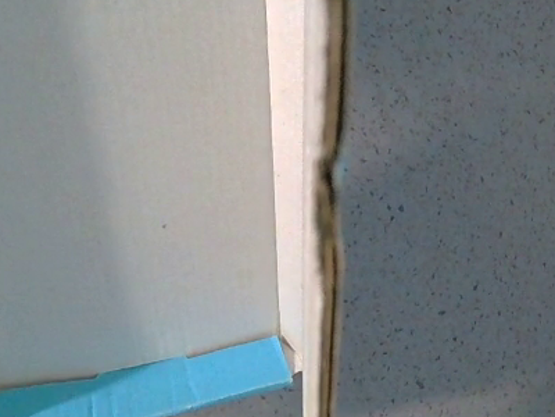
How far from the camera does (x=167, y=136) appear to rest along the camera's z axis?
21.8cm

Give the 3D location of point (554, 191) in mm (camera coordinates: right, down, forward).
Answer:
(200, -13, 384)

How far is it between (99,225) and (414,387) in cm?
21.1

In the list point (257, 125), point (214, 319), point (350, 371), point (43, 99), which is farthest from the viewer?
point (350, 371)

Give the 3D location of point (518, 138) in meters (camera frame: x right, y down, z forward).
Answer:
(0.167, -0.048, 0.371)

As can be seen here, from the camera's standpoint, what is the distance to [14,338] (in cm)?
22.2

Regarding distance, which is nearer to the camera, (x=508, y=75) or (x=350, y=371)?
(x=350, y=371)

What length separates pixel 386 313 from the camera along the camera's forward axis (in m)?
0.317

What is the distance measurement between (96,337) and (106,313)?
0.012m

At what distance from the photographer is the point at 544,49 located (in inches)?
15.26

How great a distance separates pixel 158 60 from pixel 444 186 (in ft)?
0.672

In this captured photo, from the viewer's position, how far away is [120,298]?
232mm

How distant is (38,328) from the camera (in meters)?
0.224

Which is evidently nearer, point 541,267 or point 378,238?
point 378,238

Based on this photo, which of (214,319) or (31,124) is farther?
(214,319)

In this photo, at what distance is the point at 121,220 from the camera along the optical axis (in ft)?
0.731

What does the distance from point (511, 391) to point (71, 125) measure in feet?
1.048

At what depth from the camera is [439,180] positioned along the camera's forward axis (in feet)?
1.115

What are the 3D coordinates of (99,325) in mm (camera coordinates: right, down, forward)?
(-76, 50, 232)

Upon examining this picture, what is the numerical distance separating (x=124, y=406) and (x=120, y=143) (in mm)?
109

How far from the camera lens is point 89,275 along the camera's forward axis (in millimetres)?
225

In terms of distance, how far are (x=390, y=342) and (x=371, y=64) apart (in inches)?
6.48

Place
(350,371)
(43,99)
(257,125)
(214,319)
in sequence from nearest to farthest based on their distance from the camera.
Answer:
(43,99), (257,125), (214,319), (350,371)
